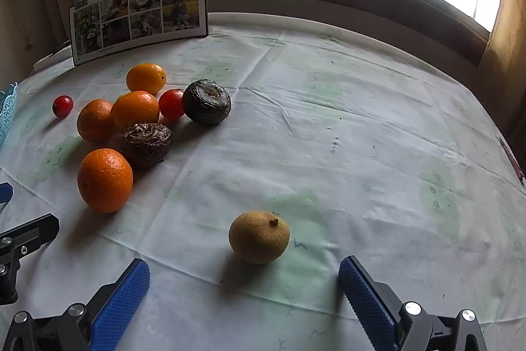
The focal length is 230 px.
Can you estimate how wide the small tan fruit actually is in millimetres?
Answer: 28
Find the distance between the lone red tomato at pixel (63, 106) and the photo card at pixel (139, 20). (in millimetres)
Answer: 240
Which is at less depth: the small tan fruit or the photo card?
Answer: small tan fruit
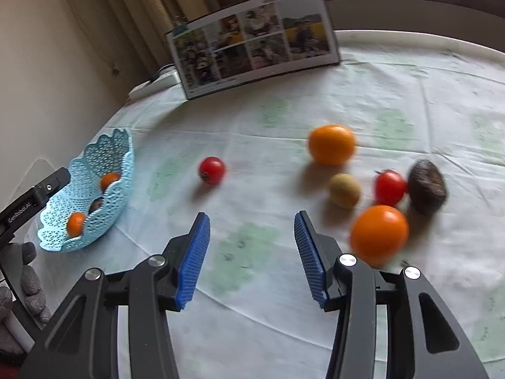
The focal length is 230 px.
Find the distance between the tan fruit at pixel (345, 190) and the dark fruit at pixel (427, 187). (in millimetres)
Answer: 63
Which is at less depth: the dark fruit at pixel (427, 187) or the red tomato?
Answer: dark fruit
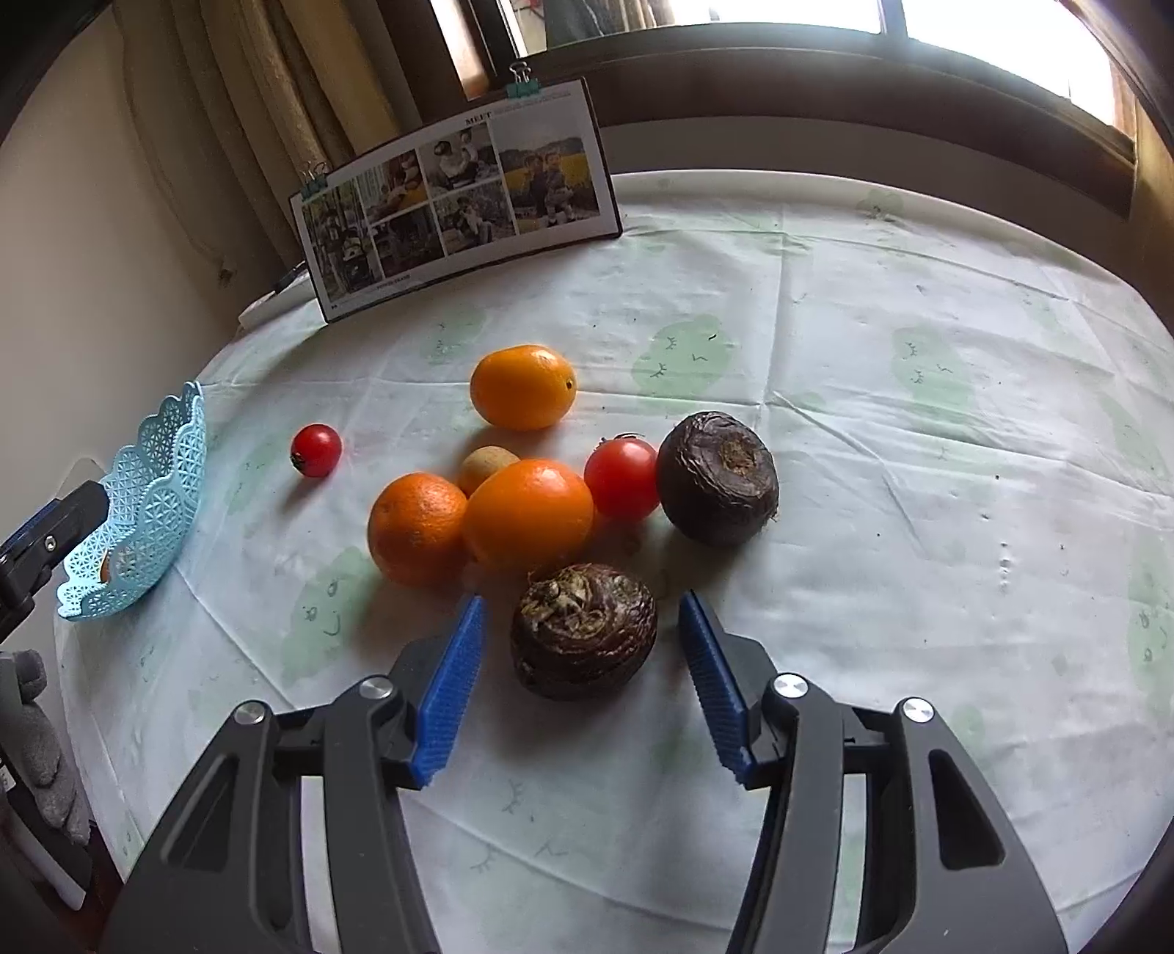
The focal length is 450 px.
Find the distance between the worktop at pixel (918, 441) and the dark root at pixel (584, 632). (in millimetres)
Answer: 142
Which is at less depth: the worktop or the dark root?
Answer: dark root
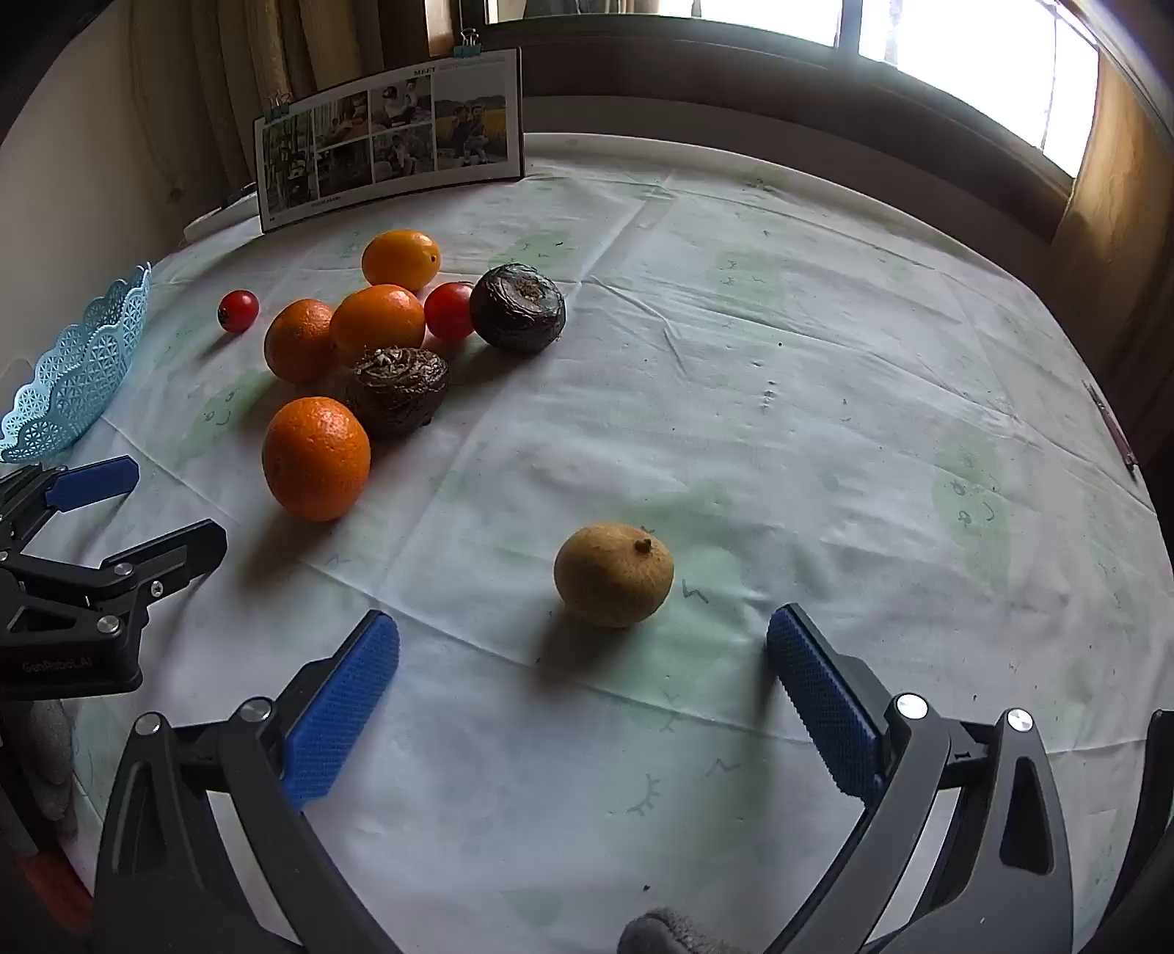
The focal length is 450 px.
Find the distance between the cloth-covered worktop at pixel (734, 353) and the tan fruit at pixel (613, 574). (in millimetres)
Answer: 123
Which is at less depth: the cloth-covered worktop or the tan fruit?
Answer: tan fruit
